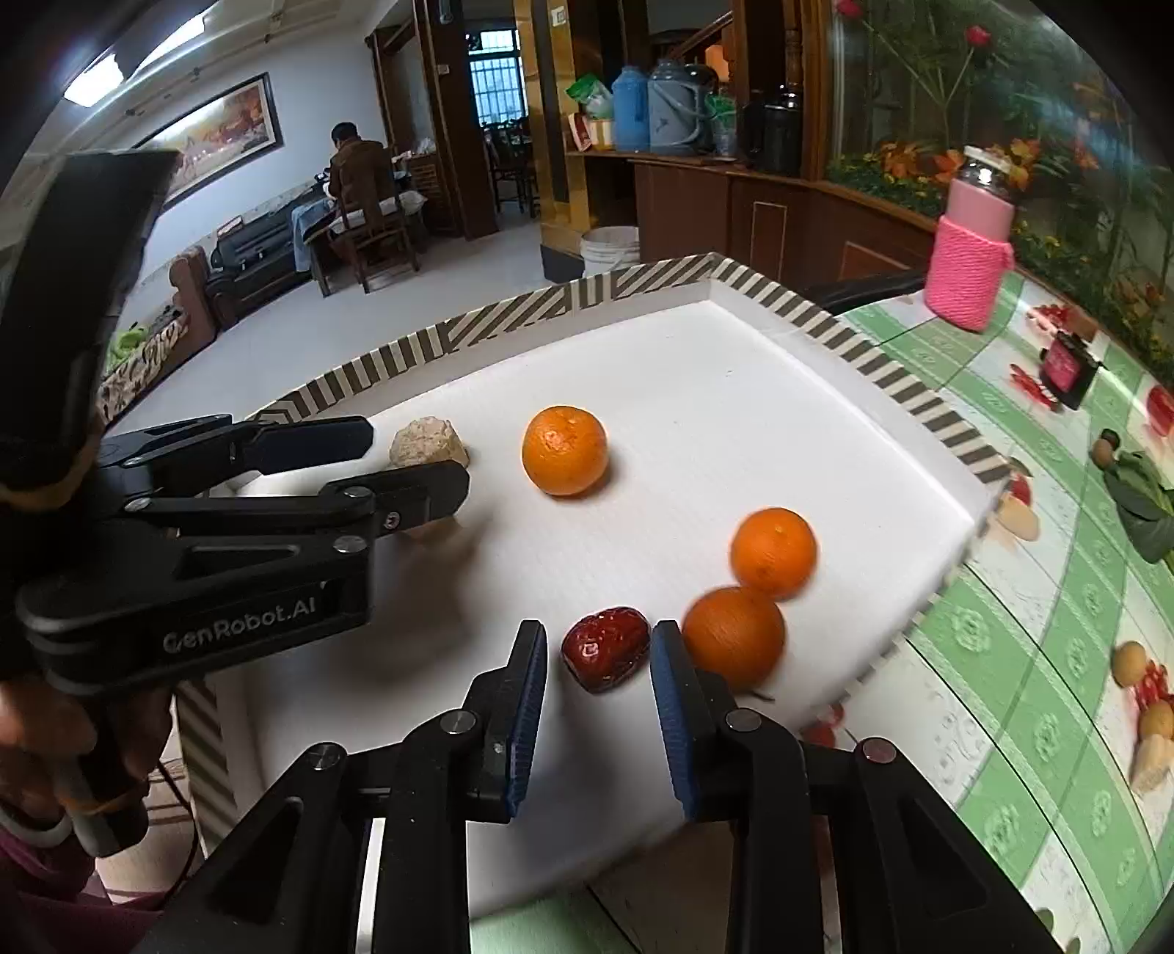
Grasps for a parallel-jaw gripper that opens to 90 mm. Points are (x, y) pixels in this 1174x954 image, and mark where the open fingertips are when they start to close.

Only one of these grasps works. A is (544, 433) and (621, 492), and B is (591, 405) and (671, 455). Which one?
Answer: A

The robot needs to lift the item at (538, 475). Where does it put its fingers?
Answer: [[497, 478], [635, 461]]

